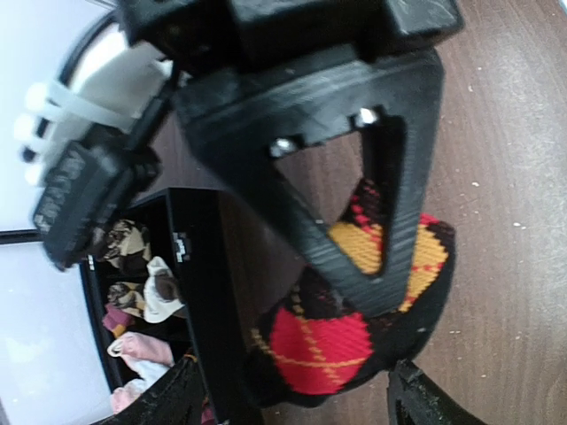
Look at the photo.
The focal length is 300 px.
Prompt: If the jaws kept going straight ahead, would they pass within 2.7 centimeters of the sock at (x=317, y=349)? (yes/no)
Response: Yes.

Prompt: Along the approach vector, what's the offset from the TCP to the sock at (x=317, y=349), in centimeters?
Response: 0.5

